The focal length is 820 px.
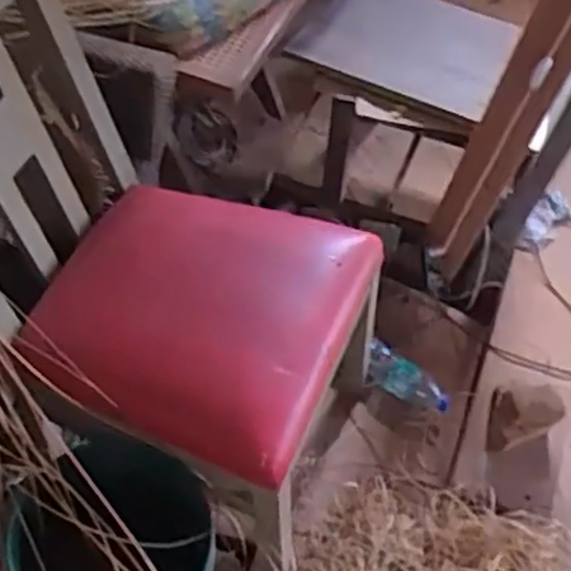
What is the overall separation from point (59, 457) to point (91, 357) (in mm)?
156

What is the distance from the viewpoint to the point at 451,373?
1.741m

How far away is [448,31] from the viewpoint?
1826mm

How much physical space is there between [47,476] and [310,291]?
47.6 cm

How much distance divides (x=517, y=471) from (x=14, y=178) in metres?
1.086

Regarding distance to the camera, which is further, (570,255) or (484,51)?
(570,255)

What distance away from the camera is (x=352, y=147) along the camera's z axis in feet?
6.913

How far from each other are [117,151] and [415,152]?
832 mm

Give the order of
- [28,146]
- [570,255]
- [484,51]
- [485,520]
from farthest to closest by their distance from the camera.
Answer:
[570,255] → [484,51] → [485,520] → [28,146]

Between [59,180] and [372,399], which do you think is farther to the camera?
[372,399]

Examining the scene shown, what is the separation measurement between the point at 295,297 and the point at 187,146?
0.841 metres

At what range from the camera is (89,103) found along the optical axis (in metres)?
1.406

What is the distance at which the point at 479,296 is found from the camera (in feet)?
5.930

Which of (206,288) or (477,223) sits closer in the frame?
(206,288)

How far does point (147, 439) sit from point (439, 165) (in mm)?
1113

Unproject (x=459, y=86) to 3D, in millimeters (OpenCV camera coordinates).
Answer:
(364, -414, 1714)

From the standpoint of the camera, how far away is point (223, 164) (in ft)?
6.650

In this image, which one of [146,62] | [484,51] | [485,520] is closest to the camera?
[485,520]

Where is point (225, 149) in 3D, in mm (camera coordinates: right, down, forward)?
(-150, -338, 2034)

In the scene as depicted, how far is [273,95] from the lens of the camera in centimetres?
210.4

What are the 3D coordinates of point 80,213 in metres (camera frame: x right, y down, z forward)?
(-0.343, -0.120, 1.369)

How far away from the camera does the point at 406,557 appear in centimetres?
141.4

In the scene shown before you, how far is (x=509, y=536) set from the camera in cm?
142.7
